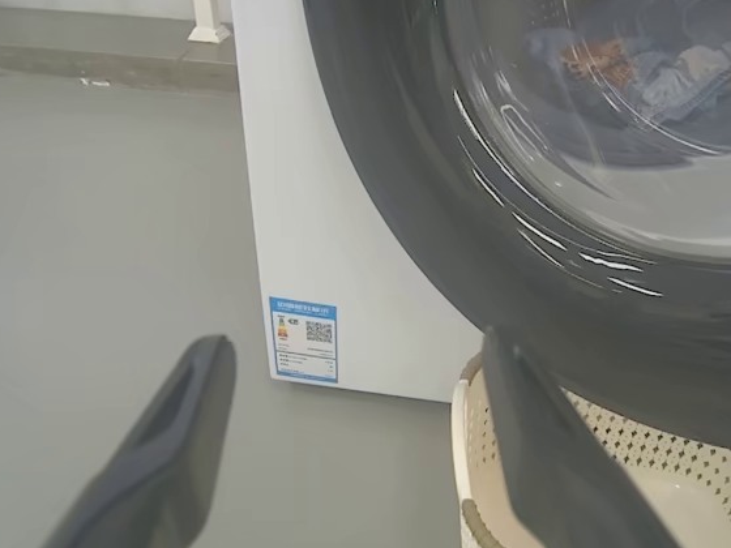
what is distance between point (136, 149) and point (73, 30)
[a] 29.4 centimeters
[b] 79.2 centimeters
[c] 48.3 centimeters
c
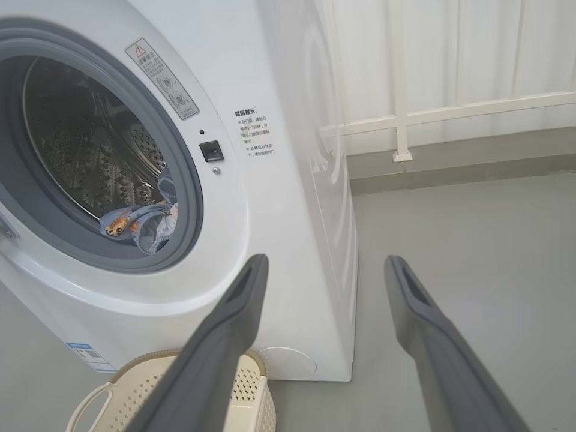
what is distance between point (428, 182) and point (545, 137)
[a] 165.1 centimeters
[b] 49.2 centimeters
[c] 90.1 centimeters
b
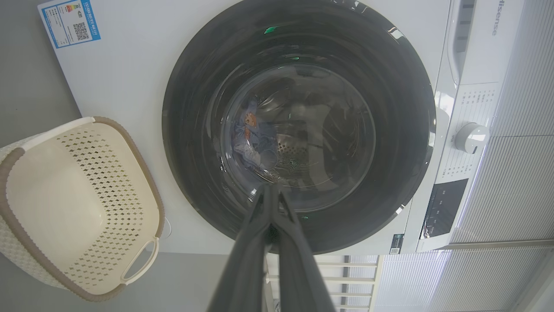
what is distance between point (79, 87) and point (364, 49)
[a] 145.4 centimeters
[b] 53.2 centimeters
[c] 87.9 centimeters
b
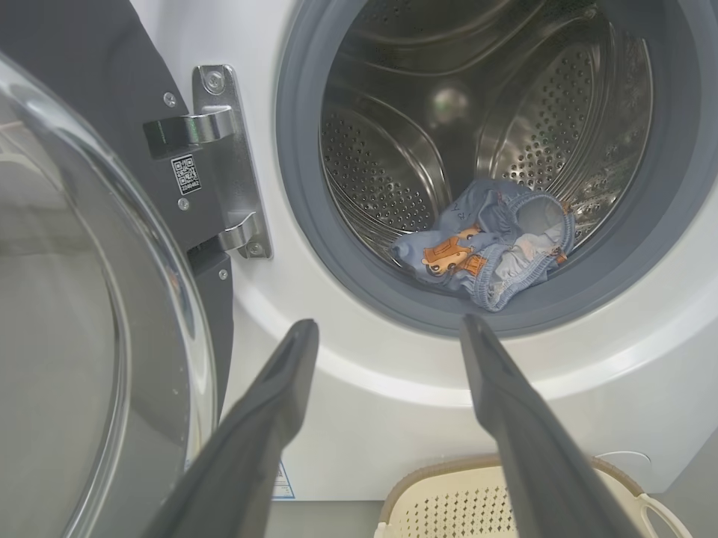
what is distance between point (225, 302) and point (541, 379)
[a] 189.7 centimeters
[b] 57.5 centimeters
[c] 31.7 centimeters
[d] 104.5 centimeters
c
